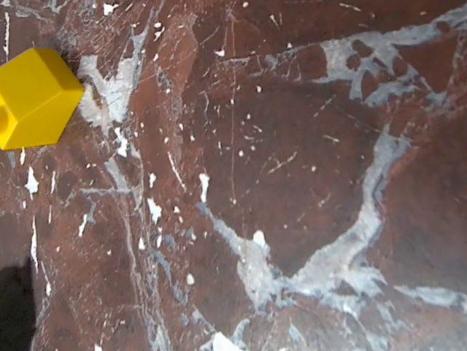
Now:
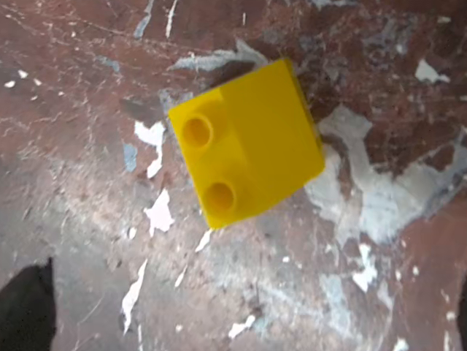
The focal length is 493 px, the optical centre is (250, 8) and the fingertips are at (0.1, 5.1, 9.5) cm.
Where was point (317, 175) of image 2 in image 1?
[81, 103]
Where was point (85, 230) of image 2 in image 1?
[6, 219]
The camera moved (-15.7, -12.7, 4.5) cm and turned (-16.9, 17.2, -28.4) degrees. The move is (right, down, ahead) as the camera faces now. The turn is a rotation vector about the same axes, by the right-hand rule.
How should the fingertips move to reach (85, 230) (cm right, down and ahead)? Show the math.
Same point in image 1: (6, 219)
Lens distortion: small
Without the rotation = (6, 219) rotated by (16.9, -17.2, 28.4) degrees = (-250, -108)
Shift in y = -108 - 230 = -338 px
Pixels from centre = -108 - 8 = -116 px
Depth = (focal length * move down - pixels from centre * move ahead) / shift = (493 * (-12.7) - (-116) * 4.5) / (-338) = (-6261.1 - (-522)) / (-338) = -5739.1 / (-338) = 17.0 cm
Right of the camera: about -5.7 cm
Down from the camera: about 7.1 cm
Offset = (right, down, depth) - fingertips = (-5.7, 7.1, 17.0) - (0.1, 5.1, 9.5) = (-5.8, 2.0, 7.5) cm
Would the fingertips close on that exact spot? no
